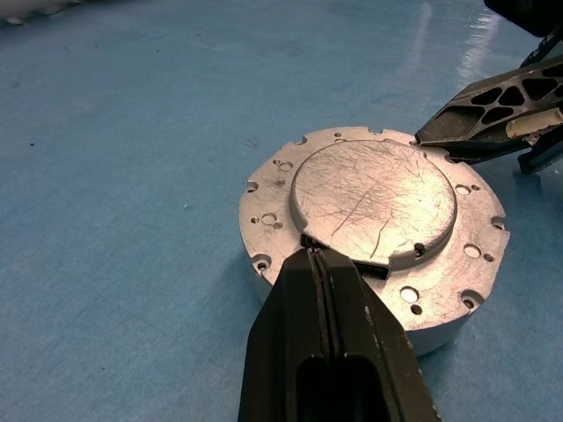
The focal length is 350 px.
Input: does the lid seen at (374, 194) sit closer to the lens than point (70, 136) does
Return a boolean.
Output: True
Input: does point (124, 350) sit closer to the lens than point (73, 160) does
Return a boolean.
Output: True
Input: does point (375, 232) sit closer to the lens than point (34, 285) does
Return a boolean.
Output: True
